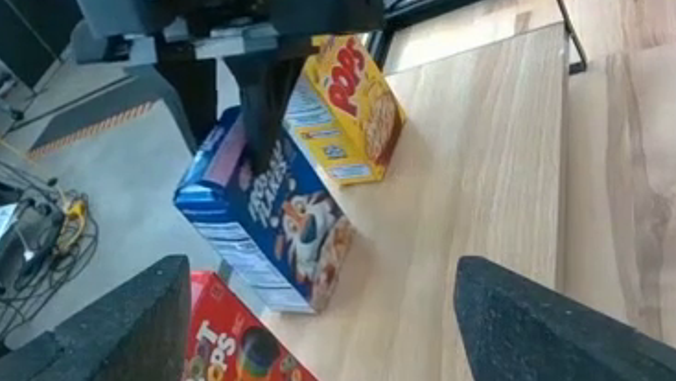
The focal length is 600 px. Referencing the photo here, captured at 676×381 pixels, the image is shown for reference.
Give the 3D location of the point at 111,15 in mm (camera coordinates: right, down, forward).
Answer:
(-108, -84, 273)

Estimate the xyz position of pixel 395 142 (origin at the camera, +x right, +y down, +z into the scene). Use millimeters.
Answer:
(42, -37, 467)

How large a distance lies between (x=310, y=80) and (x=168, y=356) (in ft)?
1.034

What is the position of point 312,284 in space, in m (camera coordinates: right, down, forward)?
(-0.017, 0.059, 0.381)

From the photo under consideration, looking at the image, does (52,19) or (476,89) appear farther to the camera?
(52,19)

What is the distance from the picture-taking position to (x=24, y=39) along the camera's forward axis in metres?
4.827

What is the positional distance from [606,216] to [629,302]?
62 millimetres

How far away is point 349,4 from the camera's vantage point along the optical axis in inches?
10.87

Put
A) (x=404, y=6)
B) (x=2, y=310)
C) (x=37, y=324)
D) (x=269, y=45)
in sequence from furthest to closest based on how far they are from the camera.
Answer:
(x=2, y=310) → (x=37, y=324) → (x=404, y=6) → (x=269, y=45)

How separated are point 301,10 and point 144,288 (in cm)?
21.7

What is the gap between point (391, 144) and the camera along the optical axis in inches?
18.17

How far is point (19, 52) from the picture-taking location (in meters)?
4.798

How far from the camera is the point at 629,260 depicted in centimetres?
36.0

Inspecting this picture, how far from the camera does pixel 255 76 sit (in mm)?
318

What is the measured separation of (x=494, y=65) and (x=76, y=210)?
9.071ft

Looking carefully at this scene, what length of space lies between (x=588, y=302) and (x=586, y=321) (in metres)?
0.296

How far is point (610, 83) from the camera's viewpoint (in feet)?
1.506

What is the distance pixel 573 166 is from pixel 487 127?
0.063 meters

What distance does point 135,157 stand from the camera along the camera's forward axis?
119.25 inches

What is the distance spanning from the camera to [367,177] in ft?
1.468

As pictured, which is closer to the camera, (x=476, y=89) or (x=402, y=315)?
(x=402, y=315)

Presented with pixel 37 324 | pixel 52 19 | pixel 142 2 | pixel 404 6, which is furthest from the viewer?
pixel 52 19

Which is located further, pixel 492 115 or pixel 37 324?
pixel 37 324
